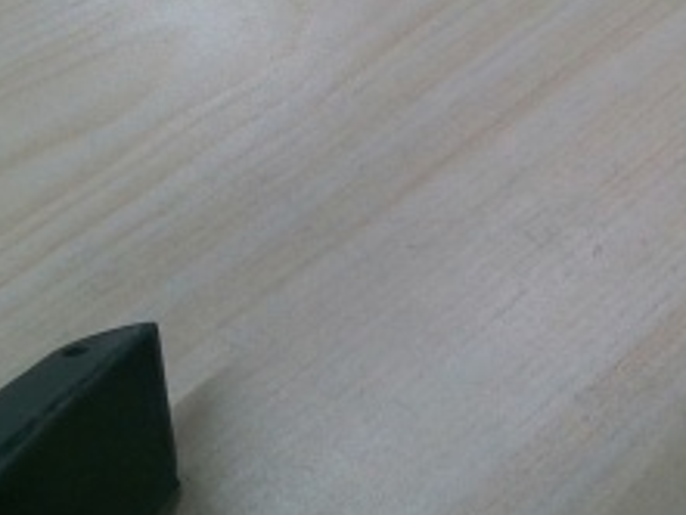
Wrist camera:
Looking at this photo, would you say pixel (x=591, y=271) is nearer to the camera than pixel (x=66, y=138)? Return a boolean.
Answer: True
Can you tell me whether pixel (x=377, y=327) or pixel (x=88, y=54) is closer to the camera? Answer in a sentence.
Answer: Looking at pixel (x=377, y=327) and pixel (x=88, y=54), the camera sits closer to pixel (x=377, y=327).
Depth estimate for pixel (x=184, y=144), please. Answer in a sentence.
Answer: From the viewpoint of this photo, pixel (x=184, y=144) is 13.3 cm away.
